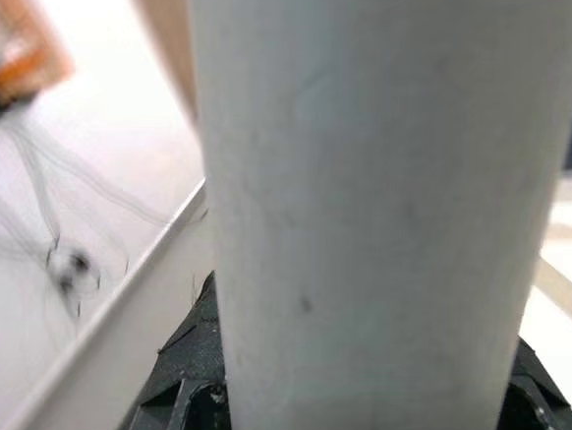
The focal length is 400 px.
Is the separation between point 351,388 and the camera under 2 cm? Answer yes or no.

No.

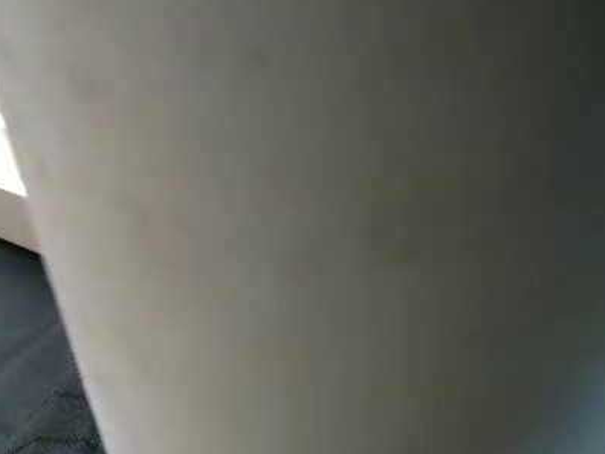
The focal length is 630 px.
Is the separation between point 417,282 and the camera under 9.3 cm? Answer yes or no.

Yes.

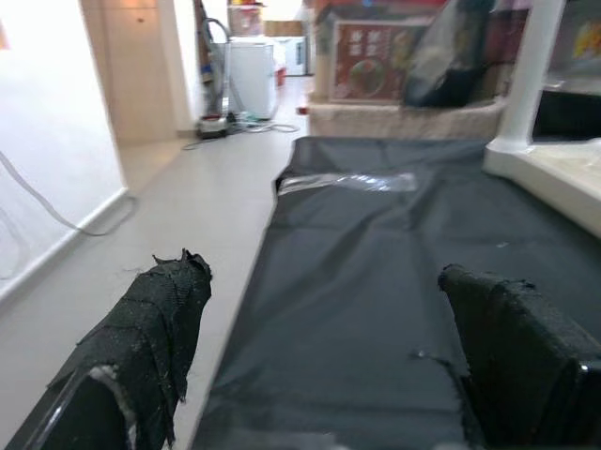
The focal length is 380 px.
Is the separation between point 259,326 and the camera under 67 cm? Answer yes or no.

Yes.

